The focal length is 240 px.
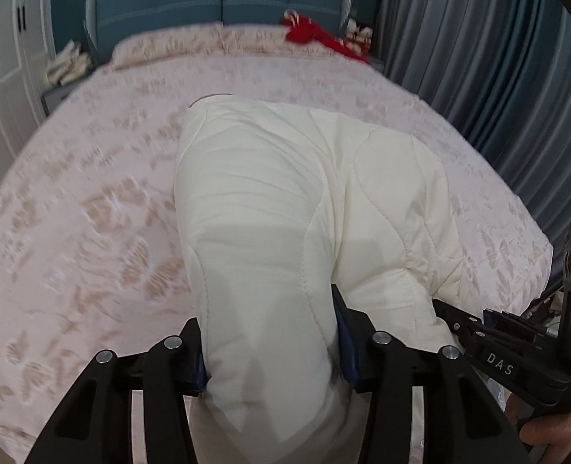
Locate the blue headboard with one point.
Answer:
(216, 4)

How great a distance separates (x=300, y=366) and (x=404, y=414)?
45 millimetres

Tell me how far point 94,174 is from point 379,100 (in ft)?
3.238

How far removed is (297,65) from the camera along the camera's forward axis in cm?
99.1

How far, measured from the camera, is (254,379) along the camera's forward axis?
3.03 inches

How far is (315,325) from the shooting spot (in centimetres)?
9.1

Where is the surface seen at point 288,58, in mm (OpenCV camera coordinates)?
(28, -934, 1079)

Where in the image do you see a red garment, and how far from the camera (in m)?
[311,32], 1.135 m

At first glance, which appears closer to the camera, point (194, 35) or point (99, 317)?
point (99, 317)

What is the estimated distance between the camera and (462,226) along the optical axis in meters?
0.438

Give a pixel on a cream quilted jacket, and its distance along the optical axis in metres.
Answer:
(275,194), 0.114 metres

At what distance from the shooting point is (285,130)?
0.143m

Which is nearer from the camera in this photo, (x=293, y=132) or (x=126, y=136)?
(x=293, y=132)

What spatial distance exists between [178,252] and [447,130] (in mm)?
1047

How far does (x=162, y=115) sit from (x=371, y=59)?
1.905 m

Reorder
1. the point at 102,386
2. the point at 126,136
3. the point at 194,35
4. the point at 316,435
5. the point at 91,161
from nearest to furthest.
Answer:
the point at 102,386
the point at 316,435
the point at 91,161
the point at 126,136
the point at 194,35

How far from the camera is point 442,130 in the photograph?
0.779 metres

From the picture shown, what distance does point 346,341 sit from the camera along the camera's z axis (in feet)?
0.278

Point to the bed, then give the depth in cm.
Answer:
[77,219], 32.6 cm

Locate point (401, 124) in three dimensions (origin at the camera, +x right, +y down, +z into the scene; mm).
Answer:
(401, -365, 710)

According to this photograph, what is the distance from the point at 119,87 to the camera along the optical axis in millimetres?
713
